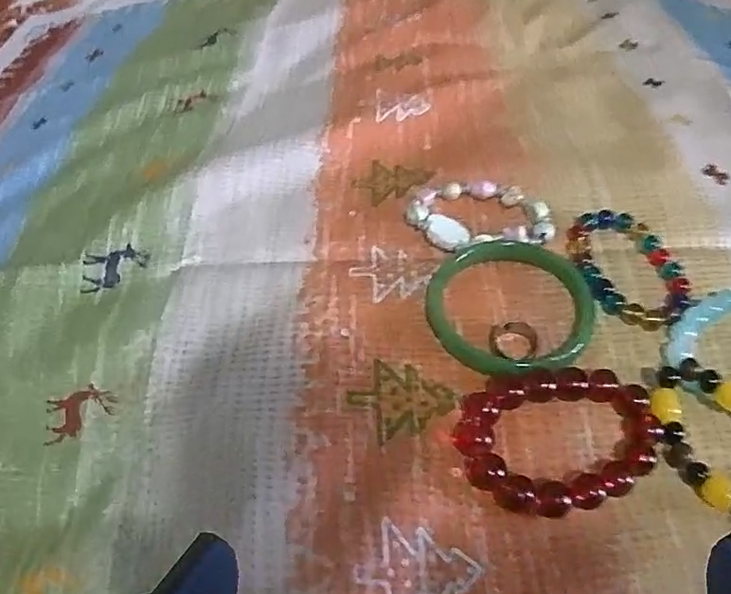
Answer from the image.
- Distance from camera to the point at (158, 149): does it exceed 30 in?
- no
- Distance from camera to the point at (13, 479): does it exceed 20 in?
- no
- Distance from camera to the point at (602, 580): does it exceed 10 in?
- no
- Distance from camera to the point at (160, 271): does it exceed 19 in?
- no
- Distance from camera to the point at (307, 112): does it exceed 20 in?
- no
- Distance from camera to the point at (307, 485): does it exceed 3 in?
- yes
